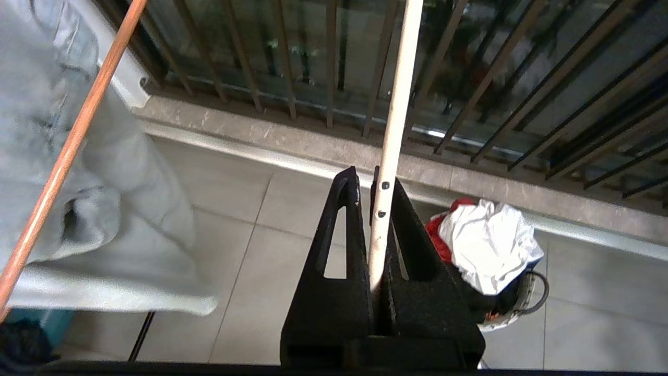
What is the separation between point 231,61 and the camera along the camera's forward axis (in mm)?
1004

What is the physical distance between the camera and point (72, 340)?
124.9 centimetres

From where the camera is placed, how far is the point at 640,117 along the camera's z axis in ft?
2.54

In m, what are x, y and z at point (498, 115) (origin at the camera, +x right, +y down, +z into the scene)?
(0.446, -0.208, 0.914)

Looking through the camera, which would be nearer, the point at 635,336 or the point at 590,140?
the point at 590,140

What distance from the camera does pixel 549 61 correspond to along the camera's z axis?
0.70 meters

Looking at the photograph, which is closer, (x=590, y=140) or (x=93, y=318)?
(x=590, y=140)

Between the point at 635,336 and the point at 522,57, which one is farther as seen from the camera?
the point at 635,336

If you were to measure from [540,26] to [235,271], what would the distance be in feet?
4.03

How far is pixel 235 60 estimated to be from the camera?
990 mm

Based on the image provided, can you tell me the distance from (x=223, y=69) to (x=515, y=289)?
112.1cm

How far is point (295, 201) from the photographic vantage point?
1.43 metres

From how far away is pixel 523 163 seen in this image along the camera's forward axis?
42.80 inches

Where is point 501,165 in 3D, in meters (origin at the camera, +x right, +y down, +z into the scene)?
(0.566, -0.090, 1.140)

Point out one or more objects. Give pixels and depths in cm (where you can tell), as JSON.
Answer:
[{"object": "laundry basket", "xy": [527, 302], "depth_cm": 97.9}, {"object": "hanger", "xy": [394, 104]}]

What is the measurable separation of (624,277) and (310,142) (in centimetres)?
135.4

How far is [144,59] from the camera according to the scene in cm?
113.1

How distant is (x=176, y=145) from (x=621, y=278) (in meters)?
1.93
